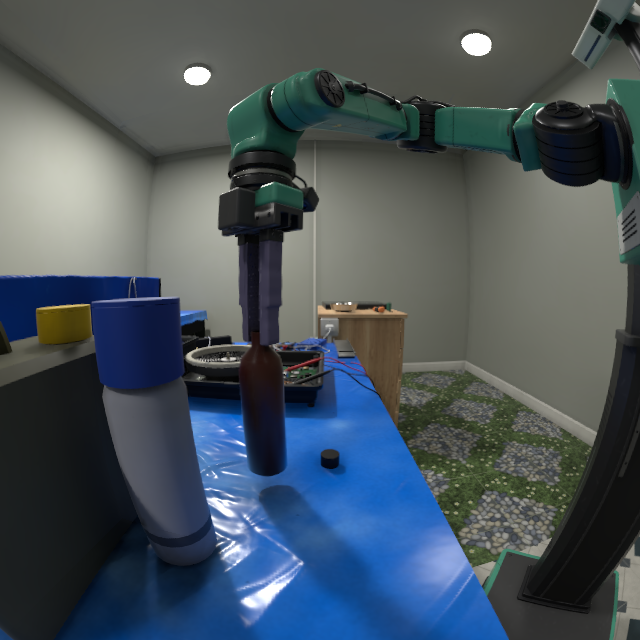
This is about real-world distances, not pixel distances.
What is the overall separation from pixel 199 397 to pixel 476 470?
143.1 cm

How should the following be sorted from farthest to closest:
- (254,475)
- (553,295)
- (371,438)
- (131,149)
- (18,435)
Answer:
(131,149), (553,295), (371,438), (254,475), (18,435)

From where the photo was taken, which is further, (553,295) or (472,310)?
(472,310)

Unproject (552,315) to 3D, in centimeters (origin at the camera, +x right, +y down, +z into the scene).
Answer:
(173.8, -3.4, 171.2)

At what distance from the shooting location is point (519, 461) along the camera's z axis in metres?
1.248

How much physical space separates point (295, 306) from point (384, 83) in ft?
7.546

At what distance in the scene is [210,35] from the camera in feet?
3.739

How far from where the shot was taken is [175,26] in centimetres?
97.8

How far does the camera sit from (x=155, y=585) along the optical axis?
14.0 centimetres

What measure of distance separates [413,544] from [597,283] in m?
2.004

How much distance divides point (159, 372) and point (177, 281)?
3.249 metres

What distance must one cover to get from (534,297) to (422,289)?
1289 millimetres

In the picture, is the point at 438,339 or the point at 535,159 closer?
the point at 535,159

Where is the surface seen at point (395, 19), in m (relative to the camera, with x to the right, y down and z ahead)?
(0.452, -1.798, 1.047)

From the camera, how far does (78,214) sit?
1.746 metres

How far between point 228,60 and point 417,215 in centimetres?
240.1

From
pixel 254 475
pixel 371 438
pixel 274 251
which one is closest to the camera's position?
pixel 274 251

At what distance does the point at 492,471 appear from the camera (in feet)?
3.992

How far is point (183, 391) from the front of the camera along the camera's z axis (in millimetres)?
185

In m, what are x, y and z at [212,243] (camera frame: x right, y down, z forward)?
(-1.168, -0.831, 2.966)

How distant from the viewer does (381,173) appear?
289.8cm

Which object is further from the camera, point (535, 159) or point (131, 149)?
point (131, 149)

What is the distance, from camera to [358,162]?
288.2cm
